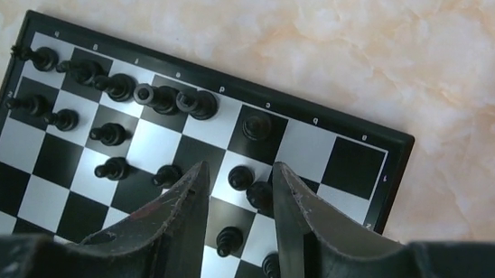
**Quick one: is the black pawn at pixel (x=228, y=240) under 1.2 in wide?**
yes

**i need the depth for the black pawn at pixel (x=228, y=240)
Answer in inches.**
8.6

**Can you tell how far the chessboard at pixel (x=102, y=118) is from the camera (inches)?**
9.5

